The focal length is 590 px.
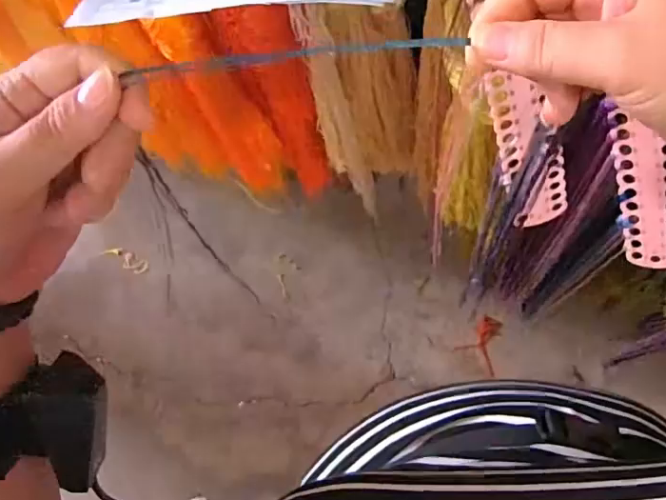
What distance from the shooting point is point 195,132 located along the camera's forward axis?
86.7 centimetres

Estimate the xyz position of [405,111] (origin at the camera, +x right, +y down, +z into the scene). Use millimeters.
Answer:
(92, -184, 760)

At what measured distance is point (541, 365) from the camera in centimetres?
131.4

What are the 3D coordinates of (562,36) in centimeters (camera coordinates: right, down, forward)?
(7.6, -7.5, 18.2)

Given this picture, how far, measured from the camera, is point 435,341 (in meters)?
1.35

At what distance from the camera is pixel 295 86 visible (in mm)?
751

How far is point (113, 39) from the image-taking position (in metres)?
0.67

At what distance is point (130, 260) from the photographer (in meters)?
1.60

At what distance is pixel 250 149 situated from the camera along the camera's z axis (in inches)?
34.13

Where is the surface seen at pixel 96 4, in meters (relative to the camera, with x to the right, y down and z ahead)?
(-0.164, -0.159, 0.343)

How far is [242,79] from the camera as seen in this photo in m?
0.73

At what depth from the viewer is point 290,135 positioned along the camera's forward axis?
86.7cm
